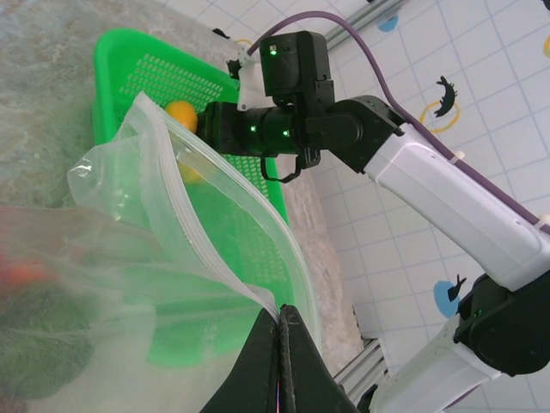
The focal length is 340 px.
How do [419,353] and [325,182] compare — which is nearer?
[419,353]

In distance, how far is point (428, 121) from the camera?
730 mm

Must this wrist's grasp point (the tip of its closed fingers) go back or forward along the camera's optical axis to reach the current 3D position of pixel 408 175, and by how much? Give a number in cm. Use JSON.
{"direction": "forward", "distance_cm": 22.2}

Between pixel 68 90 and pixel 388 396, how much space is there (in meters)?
0.55

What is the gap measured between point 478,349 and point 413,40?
669 mm

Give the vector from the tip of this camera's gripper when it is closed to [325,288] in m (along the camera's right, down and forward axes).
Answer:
(0.106, 0.135, 0.609)

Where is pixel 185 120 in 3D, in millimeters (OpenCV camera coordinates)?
(-124, -123, 470)

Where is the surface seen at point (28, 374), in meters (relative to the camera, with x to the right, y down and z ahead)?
(-0.212, 0.144, 0.289)

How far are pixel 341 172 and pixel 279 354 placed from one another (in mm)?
808

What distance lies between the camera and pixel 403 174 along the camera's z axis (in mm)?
319

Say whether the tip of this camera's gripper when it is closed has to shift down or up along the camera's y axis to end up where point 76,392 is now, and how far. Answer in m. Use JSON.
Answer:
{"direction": "down", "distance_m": 0.138}

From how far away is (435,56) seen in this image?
28.21 inches

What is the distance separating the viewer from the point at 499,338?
30.9 cm

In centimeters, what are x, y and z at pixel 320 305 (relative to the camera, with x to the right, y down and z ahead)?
(9.2, 19.5, 67.2)

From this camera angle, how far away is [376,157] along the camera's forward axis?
0.32 m

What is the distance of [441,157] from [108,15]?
1.640 ft

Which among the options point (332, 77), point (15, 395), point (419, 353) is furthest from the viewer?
point (332, 77)

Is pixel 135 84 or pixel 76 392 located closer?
pixel 76 392

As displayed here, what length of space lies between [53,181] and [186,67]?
0.722 feet

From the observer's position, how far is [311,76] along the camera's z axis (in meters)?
0.34

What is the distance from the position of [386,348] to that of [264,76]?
70.3 centimetres

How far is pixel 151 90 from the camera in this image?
0.46 metres

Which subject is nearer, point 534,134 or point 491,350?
point 491,350

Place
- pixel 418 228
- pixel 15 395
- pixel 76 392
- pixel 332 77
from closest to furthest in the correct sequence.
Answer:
pixel 15 395 → pixel 76 392 → pixel 418 228 → pixel 332 77

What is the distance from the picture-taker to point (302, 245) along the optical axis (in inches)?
27.17

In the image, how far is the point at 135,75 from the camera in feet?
1.41

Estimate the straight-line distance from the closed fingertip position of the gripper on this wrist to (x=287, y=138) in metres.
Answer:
0.29
